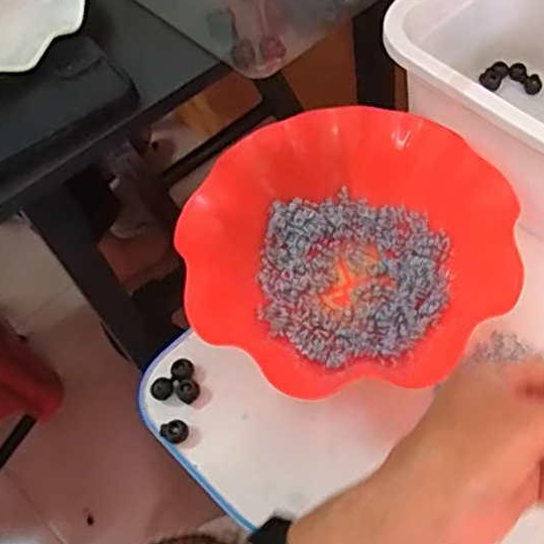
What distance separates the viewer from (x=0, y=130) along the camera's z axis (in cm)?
48.0

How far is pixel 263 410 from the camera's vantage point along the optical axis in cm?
46.2

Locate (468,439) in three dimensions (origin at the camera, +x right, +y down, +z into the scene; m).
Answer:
(0.084, 0.072, 0.277)

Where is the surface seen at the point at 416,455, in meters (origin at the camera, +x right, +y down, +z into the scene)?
(0.062, 0.079, 0.279)

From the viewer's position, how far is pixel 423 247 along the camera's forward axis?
0.50m

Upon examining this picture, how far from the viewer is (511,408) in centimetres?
28.3

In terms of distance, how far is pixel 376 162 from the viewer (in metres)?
0.52

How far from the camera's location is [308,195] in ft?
1.74

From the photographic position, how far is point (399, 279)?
48.9cm

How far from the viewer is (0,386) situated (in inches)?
43.49

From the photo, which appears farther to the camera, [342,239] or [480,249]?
[342,239]

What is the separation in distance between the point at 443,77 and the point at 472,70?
17.9cm

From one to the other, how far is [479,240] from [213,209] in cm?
19.3

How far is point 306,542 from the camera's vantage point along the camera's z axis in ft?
0.96

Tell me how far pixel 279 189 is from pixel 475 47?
22.7 centimetres

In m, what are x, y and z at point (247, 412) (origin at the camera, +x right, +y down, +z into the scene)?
(-0.015, 0.096, 0.464)

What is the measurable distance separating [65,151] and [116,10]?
13.2 centimetres

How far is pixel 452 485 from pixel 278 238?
0.28 metres

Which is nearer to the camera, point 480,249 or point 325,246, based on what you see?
point 480,249

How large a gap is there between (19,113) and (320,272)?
0.23 meters
